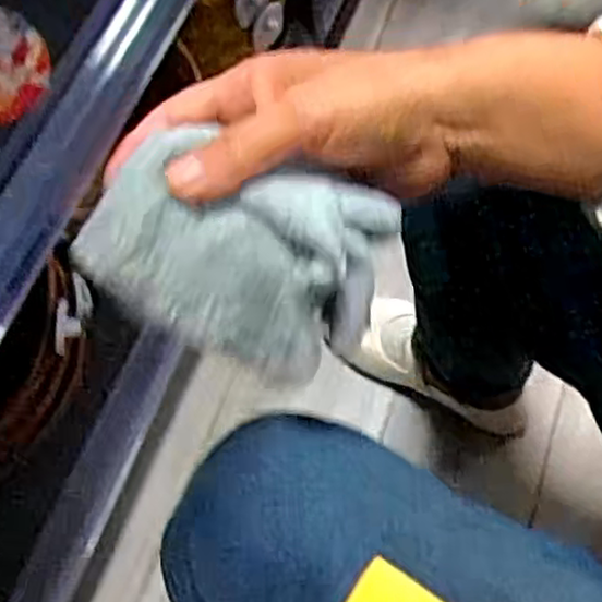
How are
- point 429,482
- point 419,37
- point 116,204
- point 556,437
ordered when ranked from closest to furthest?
1. point 116,204
2. point 429,482
3. point 556,437
4. point 419,37

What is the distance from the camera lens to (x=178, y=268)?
1.027ft

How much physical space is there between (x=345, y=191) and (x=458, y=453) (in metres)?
0.533

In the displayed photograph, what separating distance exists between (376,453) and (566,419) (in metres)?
0.419

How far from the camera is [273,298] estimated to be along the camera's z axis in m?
0.322

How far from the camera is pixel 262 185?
0.312m

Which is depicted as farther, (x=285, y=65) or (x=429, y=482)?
(x=429, y=482)

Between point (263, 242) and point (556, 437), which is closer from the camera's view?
point (263, 242)

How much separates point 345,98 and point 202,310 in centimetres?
9.9

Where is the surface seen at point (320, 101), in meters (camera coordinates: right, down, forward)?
(0.007, -0.074, 0.306)

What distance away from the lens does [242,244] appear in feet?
1.028

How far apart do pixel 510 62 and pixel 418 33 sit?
3.236 feet

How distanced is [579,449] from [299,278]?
1.780 feet

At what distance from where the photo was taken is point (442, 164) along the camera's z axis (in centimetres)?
33.0

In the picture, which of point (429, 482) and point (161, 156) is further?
point (429, 482)

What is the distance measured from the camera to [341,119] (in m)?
0.307

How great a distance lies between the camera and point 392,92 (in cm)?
31.4

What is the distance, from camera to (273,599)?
363 millimetres

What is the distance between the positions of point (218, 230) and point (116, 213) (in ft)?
0.125

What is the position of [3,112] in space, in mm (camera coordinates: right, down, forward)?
(-191, -121, 543)

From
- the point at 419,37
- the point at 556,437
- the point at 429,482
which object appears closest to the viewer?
the point at 429,482

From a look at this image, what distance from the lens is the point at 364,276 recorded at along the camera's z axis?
0.329 meters

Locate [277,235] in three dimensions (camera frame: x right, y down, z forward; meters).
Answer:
(-0.009, -0.025, 0.315)
